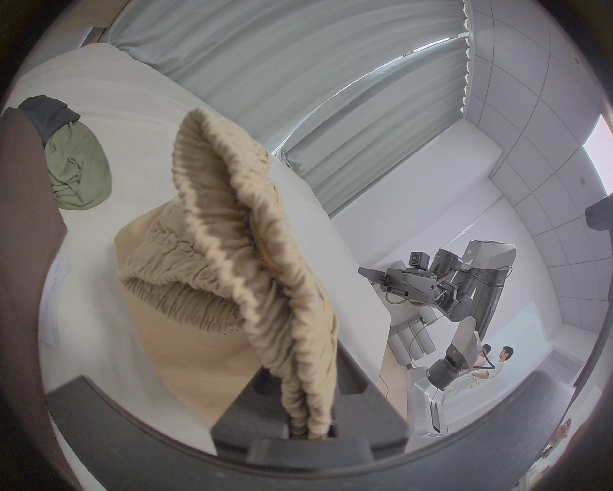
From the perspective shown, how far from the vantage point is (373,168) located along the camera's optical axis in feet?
6.034

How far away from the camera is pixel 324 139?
1272 mm

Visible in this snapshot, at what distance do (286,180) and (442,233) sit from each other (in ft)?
8.404

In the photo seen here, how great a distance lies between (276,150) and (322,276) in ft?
3.772

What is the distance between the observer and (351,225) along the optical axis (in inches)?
87.34

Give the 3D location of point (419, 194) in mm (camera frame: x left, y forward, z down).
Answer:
(-1469, 1839, -659)

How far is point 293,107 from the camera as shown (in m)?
0.958

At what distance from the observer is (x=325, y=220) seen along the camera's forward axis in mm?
1168

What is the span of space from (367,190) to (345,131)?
1.037 meters

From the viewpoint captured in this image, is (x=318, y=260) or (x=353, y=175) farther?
(x=353, y=175)

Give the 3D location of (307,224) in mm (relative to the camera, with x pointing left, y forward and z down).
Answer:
(-4, 733, -94)

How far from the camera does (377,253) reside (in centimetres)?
214.0

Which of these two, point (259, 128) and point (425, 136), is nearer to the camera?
point (259, 128)

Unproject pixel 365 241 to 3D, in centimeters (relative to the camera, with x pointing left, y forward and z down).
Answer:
(-79.1, 213.8, -5.7)

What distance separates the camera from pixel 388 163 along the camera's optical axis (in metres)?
1.847

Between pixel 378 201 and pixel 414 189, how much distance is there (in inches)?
20.25

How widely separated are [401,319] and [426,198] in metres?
1.895

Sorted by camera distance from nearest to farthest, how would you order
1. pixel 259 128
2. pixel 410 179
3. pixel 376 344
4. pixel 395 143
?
pixel 376 344
pixel 259 128
pixel 395 143
pixel 410 179

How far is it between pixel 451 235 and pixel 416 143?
4.879 ft

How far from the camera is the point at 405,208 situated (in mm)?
1924

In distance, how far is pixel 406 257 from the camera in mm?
2346

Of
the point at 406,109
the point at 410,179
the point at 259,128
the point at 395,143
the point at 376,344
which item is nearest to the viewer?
the point at 376,344
